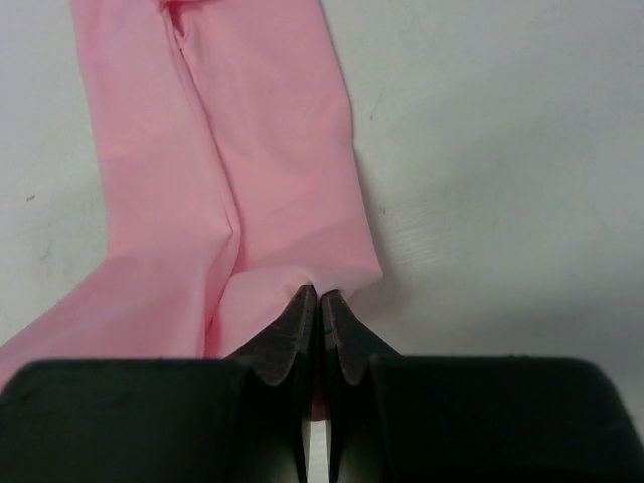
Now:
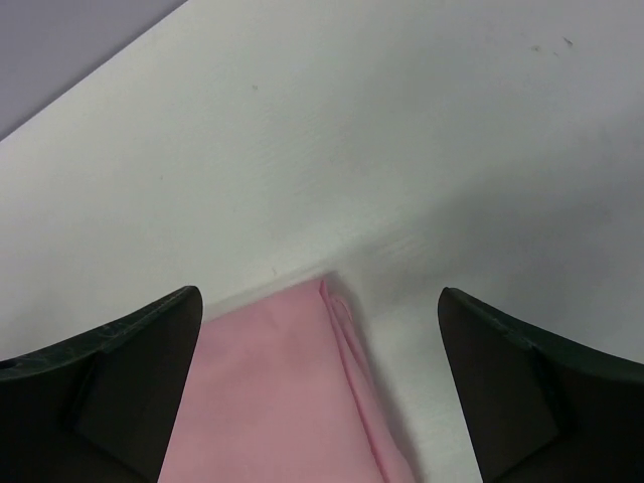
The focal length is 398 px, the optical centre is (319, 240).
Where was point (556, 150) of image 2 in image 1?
out of view
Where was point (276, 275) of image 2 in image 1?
out of view
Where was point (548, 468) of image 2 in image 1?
on the gripper
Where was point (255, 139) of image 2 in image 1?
out of view
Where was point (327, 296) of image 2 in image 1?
out of view
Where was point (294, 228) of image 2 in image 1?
out of view
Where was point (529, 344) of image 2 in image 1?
on the gripper
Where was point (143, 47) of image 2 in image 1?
out of view
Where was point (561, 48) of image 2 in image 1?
out of view
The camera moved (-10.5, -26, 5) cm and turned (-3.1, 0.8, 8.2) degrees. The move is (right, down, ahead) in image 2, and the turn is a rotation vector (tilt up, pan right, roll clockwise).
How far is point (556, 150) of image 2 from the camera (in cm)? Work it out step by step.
Same point in image 1: out of view, so can't triangulate
Depth by eye ≈ 22.3 cm
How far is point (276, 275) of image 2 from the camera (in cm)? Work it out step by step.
Same point in image 1: out of view, so can't triangulate
Depth by eye ≈ 27.1 cm
